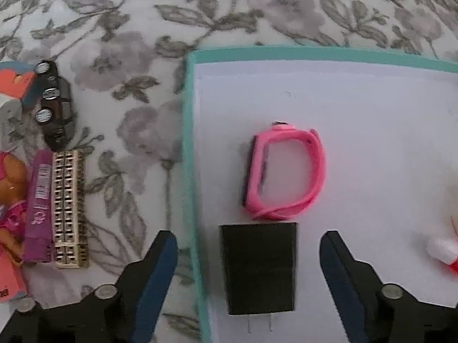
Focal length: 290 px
[request] If I want a cropped picture showing the red bottle @ (452,255) without the black toy car, should I cut from the right or left side?
[reply] left
[request] If the column index for the black plug adapter were accidentally copied from the red bottle @ (452,255), would it be too large or too small, with columns numbered left to right?
[reply] too large
[request] To make the pink wristband's bounding box enclose the black toy car as well, do you extend it on the right or left side?
[reply] left
[request] Which half of a mirrored copy of this photo contains the part of the patterned box @ (68,208), left or right?
[reply] right
